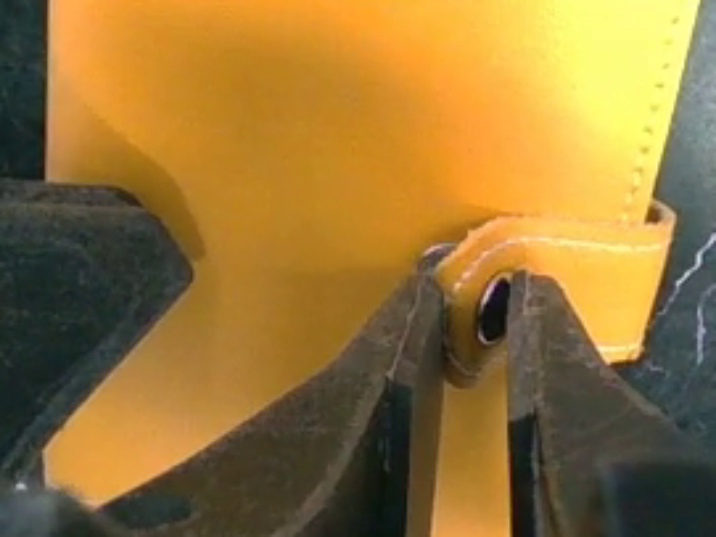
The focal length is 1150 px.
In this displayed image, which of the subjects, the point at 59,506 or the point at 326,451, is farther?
the point at 326,451

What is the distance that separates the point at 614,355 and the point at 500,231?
0.084 ft

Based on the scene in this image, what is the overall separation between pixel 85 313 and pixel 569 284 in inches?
2.40

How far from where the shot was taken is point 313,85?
147 millimetres

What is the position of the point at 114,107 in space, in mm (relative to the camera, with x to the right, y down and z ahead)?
(-31, -21, 154)

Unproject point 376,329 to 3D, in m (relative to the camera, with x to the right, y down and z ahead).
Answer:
(0.002, 0.006, 0.122)

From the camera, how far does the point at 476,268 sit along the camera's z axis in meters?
0.148

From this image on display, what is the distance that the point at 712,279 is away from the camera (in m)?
0.165

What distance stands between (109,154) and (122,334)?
2.4 centimetres

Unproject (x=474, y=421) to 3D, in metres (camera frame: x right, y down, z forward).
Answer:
(0.016, 0.021, 0.159)

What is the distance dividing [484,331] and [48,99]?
6.6 centimetres

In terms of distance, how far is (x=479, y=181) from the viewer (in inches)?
5.86

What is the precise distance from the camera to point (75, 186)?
0.510ft

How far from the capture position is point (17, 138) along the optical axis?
172 millimetres

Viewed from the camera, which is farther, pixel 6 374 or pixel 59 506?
pixel 6 374

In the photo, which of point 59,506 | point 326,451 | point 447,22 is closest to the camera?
point 59,506

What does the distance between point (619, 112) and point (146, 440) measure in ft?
0.279

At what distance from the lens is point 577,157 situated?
0.477 ft

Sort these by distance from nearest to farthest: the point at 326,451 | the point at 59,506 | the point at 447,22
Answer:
1. the point at 59,506
2. the point at 326,451
3. the point at 447,22

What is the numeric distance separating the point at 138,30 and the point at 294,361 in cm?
5.0

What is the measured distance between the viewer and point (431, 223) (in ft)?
0.501

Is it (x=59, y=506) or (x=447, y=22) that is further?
(x=447, y=22)

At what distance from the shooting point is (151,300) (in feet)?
0.516
